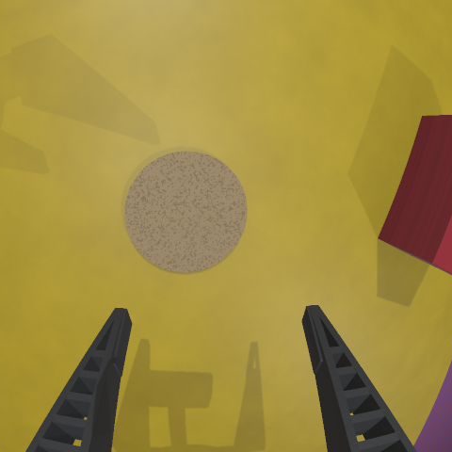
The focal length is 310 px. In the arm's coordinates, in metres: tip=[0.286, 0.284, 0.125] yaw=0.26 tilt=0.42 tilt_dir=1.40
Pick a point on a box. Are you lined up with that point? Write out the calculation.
Box: at (445, 191)
Spot straight below the gripper: (193, 253)
Gap right in the image ≈ 0.194 m
Gap up in the image ≈ 0.051 m
Image right, in the arm's axes = (cos(yaw), sin(yaw)) = (cos(0.26), sin(0.26)) = (0.966, 0.257)
Image up, in the arm's axes = (-sin(yaw), cos(yaw)) = (-0.257, 0.966)
Move = gap right × image right + gap up × image up = 0.194 × (0.966, 0.257) + 0.051 × (-0.257, 0.966) = (0.174, 0.099) m
Goal = tip + move = (0.286, 0.284) + (0.174, 0.099) = (0.460, 0.383) m
Length of the move = √(0.174² + 0.099²) = 0.200 m
Lined up (within 0.02 m)? 0.200 ≥ 0.02, so no
